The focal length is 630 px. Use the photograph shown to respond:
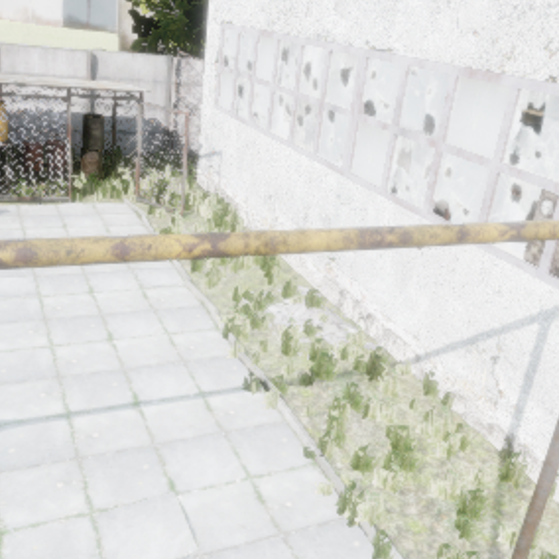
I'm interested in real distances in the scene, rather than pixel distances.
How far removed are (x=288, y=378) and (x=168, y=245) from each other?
786 cm

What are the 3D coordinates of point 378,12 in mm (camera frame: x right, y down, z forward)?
(1802, -4867, 11391)

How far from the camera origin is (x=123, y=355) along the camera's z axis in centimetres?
1065

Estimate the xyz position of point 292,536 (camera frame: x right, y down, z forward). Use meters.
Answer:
(0.14, 3.00, 7.42)

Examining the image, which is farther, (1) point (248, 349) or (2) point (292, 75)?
(2) point (292, 75)

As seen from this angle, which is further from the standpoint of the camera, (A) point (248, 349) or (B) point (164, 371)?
(A) point (248, 349)

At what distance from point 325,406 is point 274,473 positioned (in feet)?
6.09

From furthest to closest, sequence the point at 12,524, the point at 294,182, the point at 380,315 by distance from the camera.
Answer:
the point at 294,182
the point at 380,315
the point at 12,524

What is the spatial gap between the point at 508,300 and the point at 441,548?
3617 millimetres

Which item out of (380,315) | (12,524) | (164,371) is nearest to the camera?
(12,524)

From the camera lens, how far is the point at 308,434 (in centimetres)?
903

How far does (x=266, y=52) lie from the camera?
20457mm

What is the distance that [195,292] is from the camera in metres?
13.1

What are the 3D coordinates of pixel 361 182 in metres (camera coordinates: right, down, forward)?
(1.60, -1.93, 12.35)

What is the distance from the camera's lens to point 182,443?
873cm

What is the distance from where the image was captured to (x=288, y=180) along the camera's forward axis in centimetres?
1515

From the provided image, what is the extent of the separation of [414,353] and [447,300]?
4.48ft

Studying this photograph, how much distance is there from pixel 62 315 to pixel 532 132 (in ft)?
39.6

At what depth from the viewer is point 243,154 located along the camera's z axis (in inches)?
692

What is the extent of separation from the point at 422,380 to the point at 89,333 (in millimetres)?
5914

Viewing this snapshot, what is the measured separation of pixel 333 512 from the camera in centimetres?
785

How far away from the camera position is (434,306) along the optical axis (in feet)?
34.6

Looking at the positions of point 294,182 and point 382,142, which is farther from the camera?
point 382,142
